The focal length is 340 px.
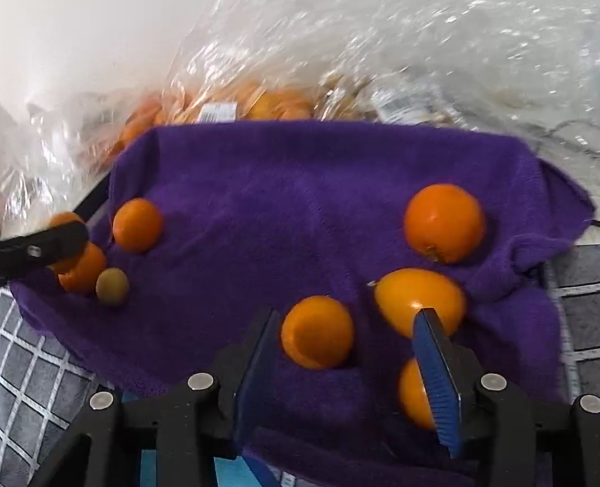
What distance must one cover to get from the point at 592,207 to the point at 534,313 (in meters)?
0.114

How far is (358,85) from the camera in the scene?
25.6 cm

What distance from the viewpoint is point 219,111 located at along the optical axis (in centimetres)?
30.3

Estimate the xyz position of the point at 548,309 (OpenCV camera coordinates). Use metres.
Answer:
(0.097, 0.028, 0.108)

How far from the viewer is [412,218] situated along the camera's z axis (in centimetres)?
16.2

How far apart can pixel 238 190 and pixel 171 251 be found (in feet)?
0.225

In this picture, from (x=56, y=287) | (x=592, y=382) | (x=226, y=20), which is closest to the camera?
(x=592, y=382)

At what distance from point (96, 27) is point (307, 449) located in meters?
0.566

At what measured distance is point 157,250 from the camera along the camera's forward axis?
22.9 cm

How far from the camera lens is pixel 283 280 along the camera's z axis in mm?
189

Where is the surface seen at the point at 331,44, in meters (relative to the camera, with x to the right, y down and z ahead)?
(0.025, -0.188, 0.286)

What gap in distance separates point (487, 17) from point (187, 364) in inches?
12.65

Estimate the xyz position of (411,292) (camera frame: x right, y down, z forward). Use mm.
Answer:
(46, 21, 137)

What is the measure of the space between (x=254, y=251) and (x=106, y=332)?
111mm

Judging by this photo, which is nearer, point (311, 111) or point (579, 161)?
point (579, 161)

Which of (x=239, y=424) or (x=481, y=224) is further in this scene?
(x=481, y=224)

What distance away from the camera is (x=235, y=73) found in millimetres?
318

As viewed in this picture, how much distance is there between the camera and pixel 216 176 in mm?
277

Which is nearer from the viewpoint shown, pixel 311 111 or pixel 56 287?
pixel 56 287

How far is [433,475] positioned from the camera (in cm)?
8.4

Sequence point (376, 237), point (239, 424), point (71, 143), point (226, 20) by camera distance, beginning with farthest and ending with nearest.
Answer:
point (71, 143) → point (226, 20) → point (376, 237) → point (239, 424)

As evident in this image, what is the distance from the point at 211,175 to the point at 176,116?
0.114m

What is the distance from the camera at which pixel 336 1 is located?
0.884 feet
